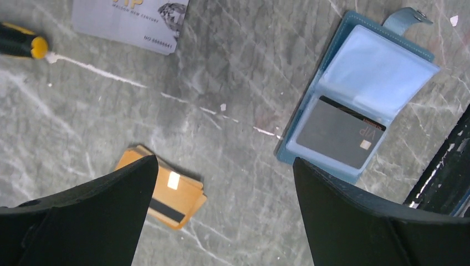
To center on the black-and-yellow screwdriver, the arm must translate left.
Distance from the claw tips to the grey VIP card seen at 340,134 is estimated at 15.1 centimetres.
To be level with the black-and-yellow screwdriver, the gripper must still advance 9.2 centimetres.
